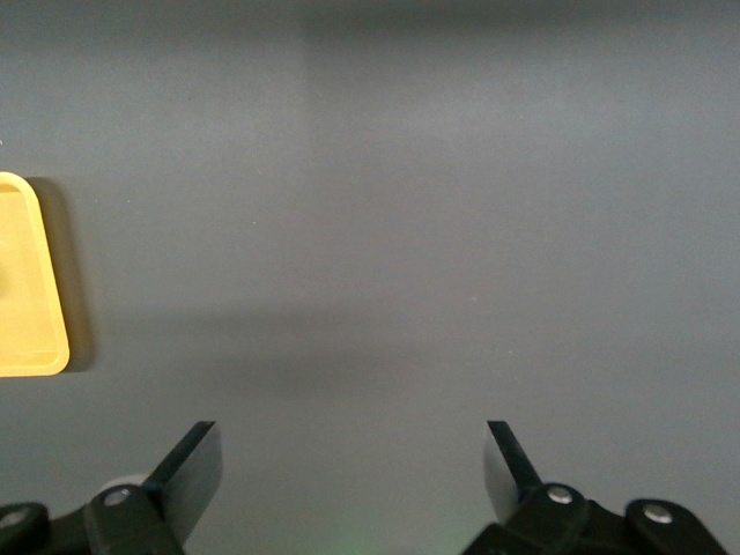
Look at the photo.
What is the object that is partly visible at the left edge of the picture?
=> A yellow plastic tray.
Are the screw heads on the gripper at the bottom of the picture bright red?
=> No, they are silver.
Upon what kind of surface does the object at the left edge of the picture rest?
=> It rests on a plain grey surface.
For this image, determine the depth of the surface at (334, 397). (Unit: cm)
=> 60.1 centimetres
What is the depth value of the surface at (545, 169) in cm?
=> 52.6 centimetres
